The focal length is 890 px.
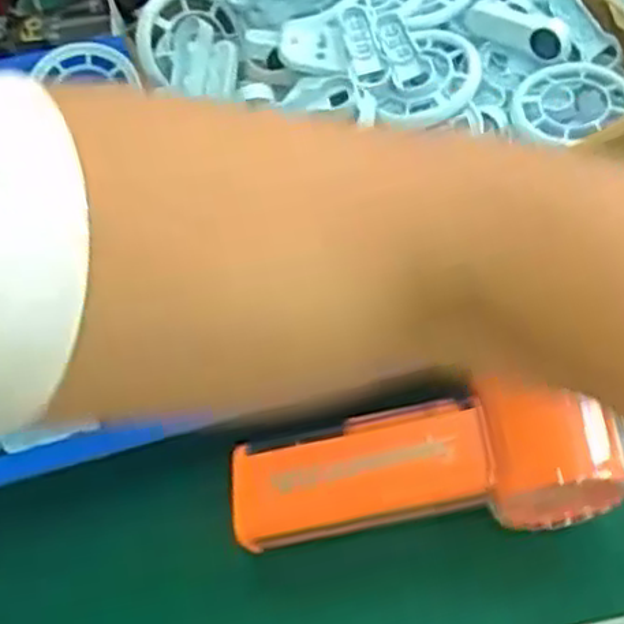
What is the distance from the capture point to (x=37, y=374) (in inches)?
7.07

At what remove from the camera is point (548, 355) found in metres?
0.21

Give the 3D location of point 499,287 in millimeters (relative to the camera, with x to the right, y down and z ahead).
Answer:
(42, -6, 193)

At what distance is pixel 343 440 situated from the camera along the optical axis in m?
0.37

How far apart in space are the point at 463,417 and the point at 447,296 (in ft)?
0.56

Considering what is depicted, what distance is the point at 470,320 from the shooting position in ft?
0.65

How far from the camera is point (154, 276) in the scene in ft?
0.63

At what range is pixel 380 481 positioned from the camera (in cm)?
35.6

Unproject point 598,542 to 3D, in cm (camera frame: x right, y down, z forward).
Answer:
(11.6, 9.2, 35.4)

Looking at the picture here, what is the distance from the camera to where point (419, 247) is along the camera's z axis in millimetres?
186

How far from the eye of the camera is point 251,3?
43.5 cm

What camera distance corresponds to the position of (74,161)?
19.6 cm

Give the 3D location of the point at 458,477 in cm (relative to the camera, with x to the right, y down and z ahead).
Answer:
(5.8, 6.3, 34.8)
